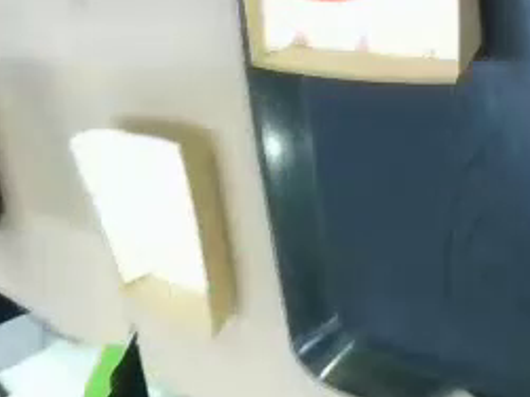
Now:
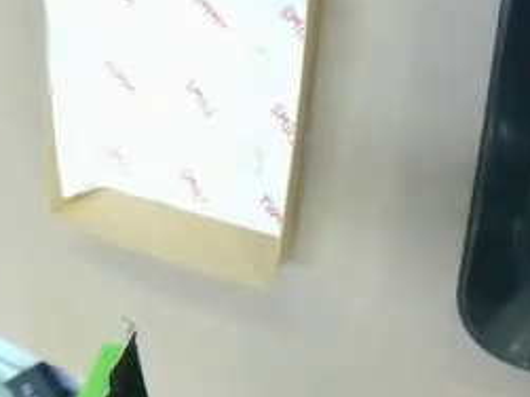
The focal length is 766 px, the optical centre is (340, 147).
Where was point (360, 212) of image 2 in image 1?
[259, 288]
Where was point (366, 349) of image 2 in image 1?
[285, 373]
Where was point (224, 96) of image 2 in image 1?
[184, 219]
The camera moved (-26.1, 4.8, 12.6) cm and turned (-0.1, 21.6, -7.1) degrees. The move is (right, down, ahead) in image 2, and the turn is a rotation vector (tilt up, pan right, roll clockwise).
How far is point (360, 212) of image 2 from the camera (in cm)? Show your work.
In image 1: (259, 288)
Lens distortion: small
With the camera's turn undone = (259, 288) rotated by (0.1, -21.6, 7.1) degrees = (-80, 272)
Shift in x = -80 - 360 = -440 px
Pixels from centre = -80 - 340 = -420 px
Depth = (focal length * move right - pixels from centre * move ahead) / shift = (766 * (-26.1) - (-420) * 12.6) / (-440) = (-19992.6 - (-5292)) / (-440) = -14700.6 / (-440) = 33.4 cm
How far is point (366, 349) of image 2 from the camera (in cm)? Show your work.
In image 1: (285, 373)
Lens distortion: too large to triangulate
Depth by eye ≈ 34.7 cm
